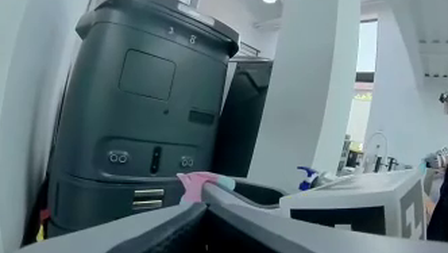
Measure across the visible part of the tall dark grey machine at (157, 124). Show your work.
True size ≈ 52.1 cm
Endpoints: (62, 103), (215, 137)
Apparent size = √((215 − 62)² + (137 − 103)²) = 157 px
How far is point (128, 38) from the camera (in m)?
0.543
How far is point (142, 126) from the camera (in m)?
0.585
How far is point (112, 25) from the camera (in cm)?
53.0
